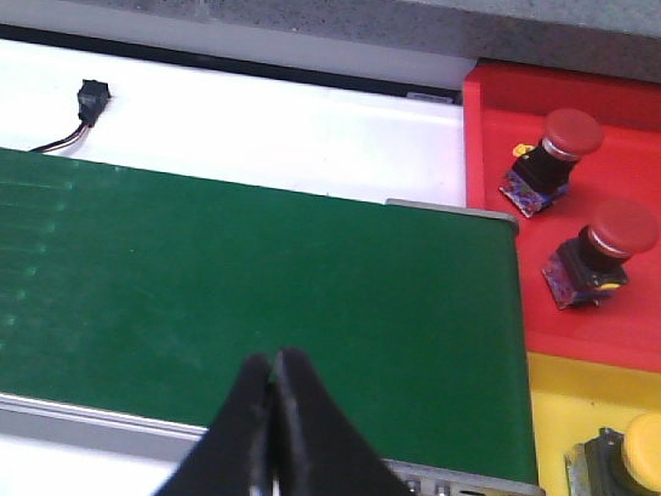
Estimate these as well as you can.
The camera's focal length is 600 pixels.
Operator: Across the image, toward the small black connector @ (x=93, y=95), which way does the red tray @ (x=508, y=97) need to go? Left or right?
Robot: left
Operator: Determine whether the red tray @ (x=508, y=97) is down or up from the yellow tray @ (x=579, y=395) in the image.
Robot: up
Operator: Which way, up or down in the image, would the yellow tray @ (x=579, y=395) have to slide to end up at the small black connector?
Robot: up
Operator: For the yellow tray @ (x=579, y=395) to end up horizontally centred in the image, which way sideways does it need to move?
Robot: left
